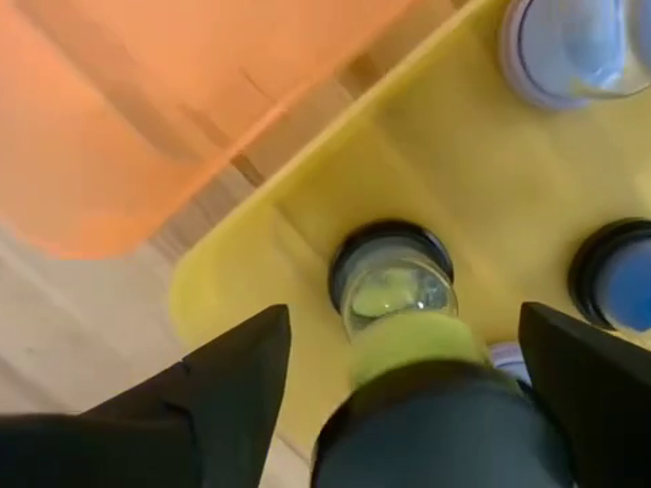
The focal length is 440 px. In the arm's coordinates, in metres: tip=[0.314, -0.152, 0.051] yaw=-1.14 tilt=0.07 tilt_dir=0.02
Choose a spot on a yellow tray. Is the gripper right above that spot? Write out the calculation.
Yellow tray: at (440, 156)
Spot straight below the gripper: (413, 318)
Error right in the image ≈ 0.016 m
Error up in the image ≈ 0.033 m
Image right, in the arm's axes = (cos(yaw), sin(yaw)) = (cos(-1.14), sin(-1.14)) = (0.418, -0.909)
Image up, in the arm's axes = (-sin(yaw), cos(yaw)) = (0.909, 0.418)
Move = error right × image right + error up × image up = 0.016 × (0.418, -0.909) + 0.033 × (0.909, 0.418) = (0.037, -0.001) m
Goal = tip + move = (0.314, -0.152) + (0.037, -0.001) = (0.351, -0.153) m
Length of the move = √(0.037² + (-0.001)²) = 0.037 m
Lined up (within 0.02 m)? 0.037 ≥ 0.02, so no
